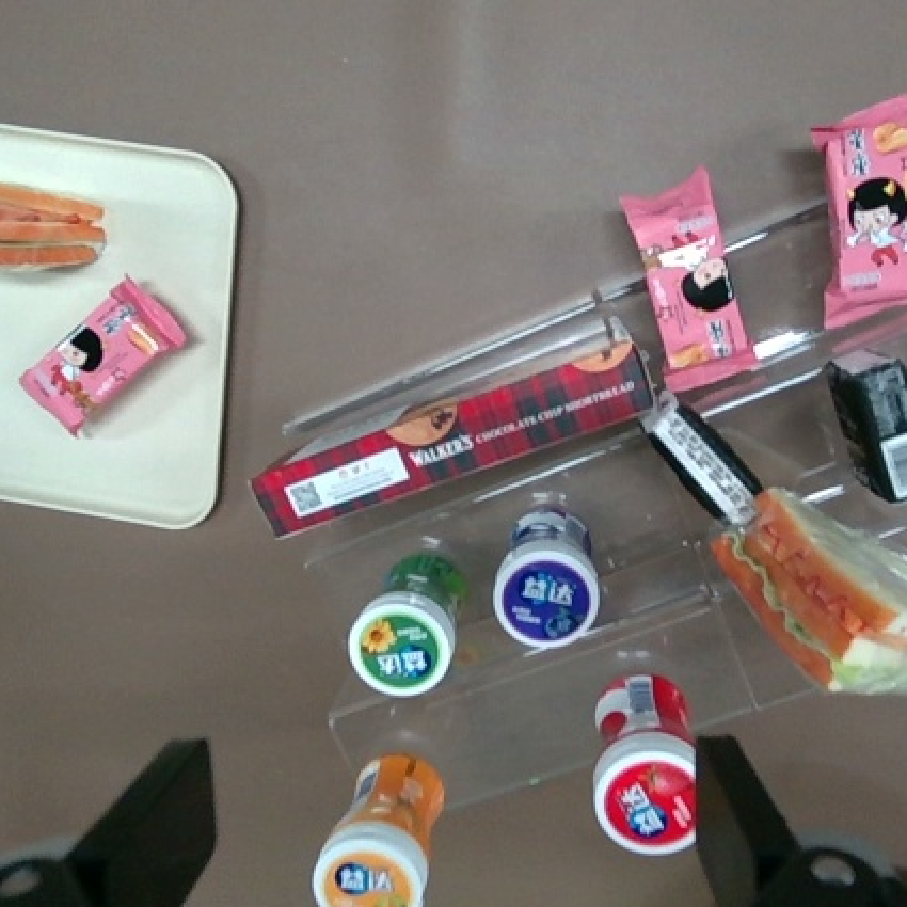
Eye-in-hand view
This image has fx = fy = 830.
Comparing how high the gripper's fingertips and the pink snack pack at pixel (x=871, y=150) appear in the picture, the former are lower.
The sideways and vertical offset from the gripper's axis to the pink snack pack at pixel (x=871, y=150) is 8 inches to the right and 7 inches up.
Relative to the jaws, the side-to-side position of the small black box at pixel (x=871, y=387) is 7 inches to the right.
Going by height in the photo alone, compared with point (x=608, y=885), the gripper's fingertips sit higher.
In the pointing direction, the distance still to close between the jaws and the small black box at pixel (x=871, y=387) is 11 inches.
